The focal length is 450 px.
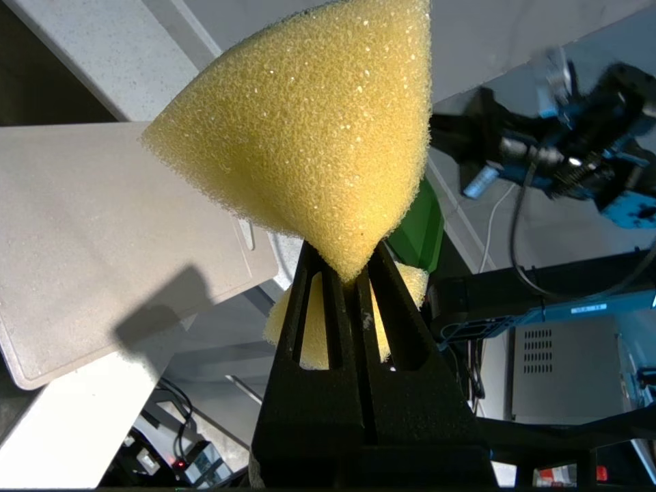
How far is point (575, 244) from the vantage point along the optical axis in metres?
1.21

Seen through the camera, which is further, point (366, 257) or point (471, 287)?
point (471, 287)

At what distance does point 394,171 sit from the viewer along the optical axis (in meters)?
0.11

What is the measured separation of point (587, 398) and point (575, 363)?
0.10 m

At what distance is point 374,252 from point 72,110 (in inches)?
22.48

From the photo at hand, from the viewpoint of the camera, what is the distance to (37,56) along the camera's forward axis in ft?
1.66

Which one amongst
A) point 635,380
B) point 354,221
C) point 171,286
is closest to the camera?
point 354,221

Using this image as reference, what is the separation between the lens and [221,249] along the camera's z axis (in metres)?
0.61

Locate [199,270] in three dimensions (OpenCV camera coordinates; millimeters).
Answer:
(-166, 32, 574)

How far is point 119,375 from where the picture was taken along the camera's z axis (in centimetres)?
46.4

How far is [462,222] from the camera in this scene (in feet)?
4.07

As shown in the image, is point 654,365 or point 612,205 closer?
point 612,205

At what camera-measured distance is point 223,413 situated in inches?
50.25

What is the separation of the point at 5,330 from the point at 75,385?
0.08 meters

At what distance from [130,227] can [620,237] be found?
3.726 feet

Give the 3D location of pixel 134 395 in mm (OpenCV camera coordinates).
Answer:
(-209, 162, 470)

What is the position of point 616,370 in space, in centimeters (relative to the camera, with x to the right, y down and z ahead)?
(73.6, 31.7, 116.2)

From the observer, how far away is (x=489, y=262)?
1.32m

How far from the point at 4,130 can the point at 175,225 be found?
206 mm

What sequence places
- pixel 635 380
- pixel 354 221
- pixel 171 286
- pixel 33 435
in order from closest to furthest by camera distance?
1. pixel 354 221
2. pixel 33 435
3. pixel 171 286
4. pixel 635 380

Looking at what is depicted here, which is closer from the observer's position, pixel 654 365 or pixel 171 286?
pixel 171 286

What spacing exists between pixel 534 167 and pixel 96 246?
1.532 ft

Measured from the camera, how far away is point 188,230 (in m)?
0.57
